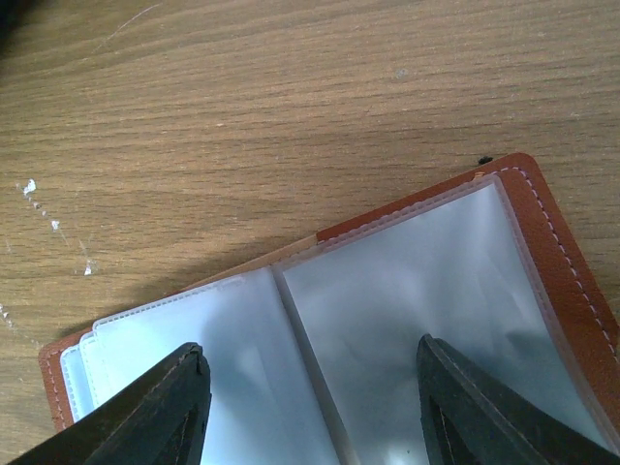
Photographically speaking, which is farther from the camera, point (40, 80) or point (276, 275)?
point (40, 80)

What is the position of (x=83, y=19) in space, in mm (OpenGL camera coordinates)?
(-81, 76, -133)

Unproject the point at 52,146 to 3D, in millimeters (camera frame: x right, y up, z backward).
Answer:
(-92, 31, -134)

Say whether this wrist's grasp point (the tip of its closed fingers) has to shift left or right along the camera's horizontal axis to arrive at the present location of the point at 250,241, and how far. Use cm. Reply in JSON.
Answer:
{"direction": "left", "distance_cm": 1.9}

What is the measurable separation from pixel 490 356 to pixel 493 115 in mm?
62

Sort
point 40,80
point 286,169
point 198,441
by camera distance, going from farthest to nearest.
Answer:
point 40,80
point 286,169
point 198,441

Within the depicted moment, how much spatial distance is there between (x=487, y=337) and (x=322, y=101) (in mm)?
78

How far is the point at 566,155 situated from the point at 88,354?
0.480 feet

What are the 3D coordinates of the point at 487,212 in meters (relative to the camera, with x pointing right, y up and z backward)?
(0.043, 0.005, -0.093)

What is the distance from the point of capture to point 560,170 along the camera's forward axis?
9.4 centimetres

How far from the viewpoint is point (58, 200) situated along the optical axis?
0.132 metres

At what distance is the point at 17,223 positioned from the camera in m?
0.136

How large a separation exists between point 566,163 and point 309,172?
66 millimetres

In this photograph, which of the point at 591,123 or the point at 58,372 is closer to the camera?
the point at 591,123

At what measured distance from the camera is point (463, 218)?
0.308ft

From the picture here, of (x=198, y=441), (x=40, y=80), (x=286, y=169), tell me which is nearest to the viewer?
(x=198, y=441)

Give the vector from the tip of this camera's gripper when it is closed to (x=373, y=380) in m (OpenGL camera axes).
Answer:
(0.016, -0.005, -0.002)

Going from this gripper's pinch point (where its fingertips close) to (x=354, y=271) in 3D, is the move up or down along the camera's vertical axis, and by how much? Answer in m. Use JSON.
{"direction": "up", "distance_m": 0.023}

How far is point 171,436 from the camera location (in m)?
0.082

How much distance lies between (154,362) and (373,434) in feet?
0.214

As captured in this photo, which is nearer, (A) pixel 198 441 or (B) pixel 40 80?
(A) pixel 198 441

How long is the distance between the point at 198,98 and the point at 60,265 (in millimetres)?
75

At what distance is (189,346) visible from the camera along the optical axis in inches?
3.52

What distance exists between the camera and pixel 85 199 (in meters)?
0.129

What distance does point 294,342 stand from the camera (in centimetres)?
10.3

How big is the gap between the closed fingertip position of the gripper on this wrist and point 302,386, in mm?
10

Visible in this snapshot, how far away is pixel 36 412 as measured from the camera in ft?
0.427
